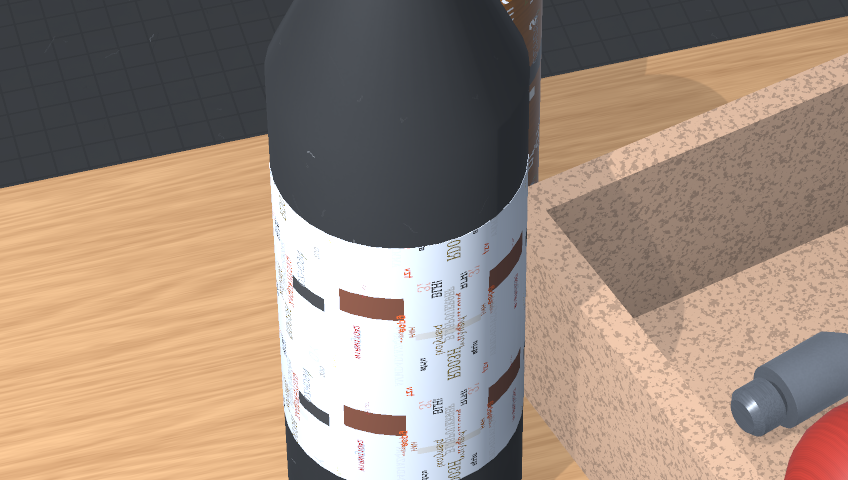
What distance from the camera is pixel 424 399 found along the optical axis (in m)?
1.038

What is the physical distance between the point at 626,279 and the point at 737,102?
70mm

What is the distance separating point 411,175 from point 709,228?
0.212 m

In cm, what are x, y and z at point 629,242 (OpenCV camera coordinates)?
(6.8, 0.1, 113.6)

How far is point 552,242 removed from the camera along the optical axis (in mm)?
1092

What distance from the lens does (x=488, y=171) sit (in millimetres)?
980

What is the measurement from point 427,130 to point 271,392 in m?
0.212

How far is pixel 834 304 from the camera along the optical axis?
1.170 metres

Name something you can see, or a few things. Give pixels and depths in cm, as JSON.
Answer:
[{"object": "plug", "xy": [794, 385], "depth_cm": 111.8}]

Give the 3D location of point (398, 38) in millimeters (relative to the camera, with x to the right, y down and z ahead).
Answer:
(-7, -55, 948)

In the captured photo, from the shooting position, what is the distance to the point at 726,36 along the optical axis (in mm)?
2603

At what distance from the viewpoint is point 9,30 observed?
261.4 cm

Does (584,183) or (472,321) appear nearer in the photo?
(472,321)

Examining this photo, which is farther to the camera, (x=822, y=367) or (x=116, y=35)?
(x=116, y=35)

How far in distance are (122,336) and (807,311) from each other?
232 millimetres

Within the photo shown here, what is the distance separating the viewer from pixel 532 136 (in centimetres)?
114.3

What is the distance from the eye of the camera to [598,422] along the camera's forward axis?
1096mm

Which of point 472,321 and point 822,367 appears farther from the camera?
point 822,367
